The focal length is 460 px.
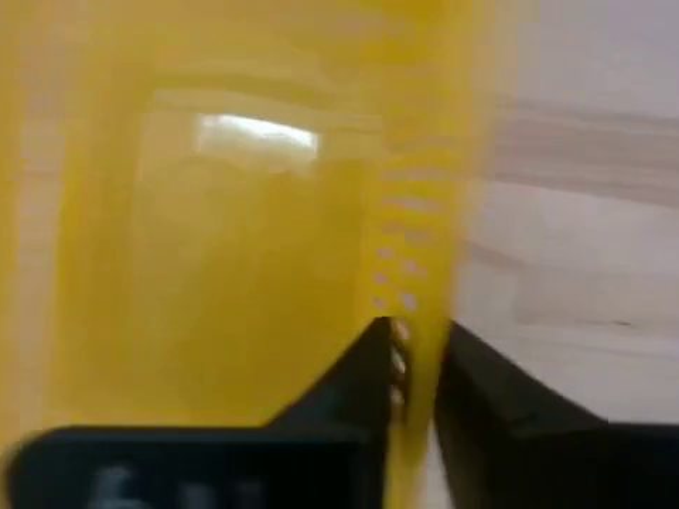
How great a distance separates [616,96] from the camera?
0.14 meters

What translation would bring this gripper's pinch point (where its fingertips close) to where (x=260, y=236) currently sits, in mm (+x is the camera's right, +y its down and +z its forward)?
(-40, -24, 32)

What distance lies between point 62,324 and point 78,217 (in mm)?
34

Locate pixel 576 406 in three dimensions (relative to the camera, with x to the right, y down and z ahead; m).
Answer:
(0.033, 0.021, 0.062)

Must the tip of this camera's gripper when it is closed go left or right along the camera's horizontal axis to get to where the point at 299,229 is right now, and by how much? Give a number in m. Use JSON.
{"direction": "left", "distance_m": 0.028}

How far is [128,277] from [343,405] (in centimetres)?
10.3

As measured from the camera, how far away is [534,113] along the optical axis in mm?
140

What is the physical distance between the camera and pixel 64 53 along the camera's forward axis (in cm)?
13.7

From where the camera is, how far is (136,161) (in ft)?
0.46

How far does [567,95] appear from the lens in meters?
0.14

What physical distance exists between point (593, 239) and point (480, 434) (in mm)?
107

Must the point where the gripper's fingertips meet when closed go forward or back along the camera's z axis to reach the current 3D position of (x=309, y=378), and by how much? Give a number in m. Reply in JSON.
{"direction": "forward", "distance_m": 0.039}

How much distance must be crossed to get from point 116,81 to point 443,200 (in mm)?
104

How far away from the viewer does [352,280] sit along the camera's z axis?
143mm

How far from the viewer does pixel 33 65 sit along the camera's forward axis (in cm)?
13.8

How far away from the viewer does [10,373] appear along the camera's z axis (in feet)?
0.48

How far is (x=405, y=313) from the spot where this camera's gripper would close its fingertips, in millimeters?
38

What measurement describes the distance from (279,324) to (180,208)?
0.151 feet

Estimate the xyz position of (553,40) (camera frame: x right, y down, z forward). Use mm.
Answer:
(66, -66, 137)

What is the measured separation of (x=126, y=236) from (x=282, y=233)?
0.154ft

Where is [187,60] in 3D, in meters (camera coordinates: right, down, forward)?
(-0.044, -0.057, 0.135)

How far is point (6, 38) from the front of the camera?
0.14 meters
